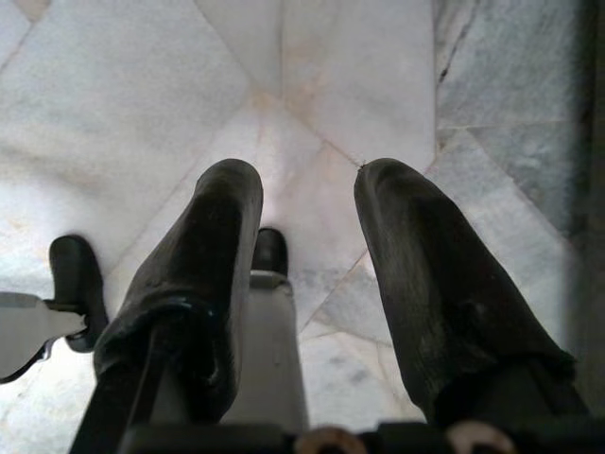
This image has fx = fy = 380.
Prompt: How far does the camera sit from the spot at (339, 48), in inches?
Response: 24.5 in, roughly.

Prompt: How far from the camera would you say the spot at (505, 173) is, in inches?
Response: That's 25.6 in.

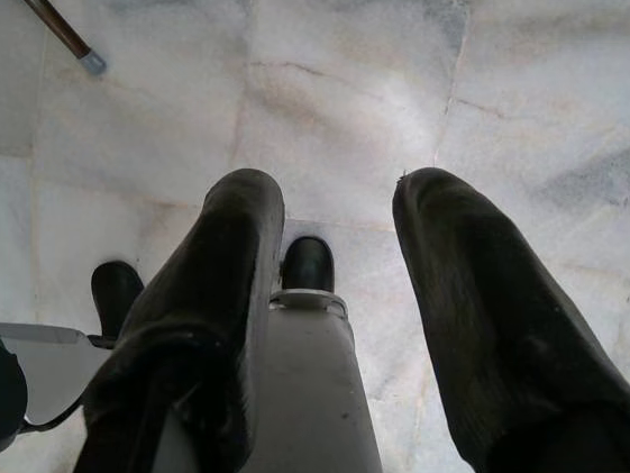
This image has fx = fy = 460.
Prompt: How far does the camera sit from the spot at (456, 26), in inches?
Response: 24.1 in, roughly.

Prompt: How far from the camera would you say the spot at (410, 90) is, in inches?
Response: That's 24.4 in.

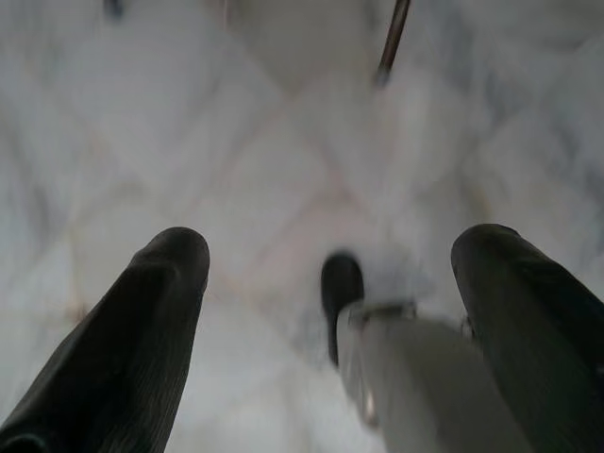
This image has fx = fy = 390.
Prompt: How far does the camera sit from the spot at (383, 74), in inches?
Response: 24.7 in, roughly.

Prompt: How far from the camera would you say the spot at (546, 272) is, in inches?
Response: That's 2.9 in.

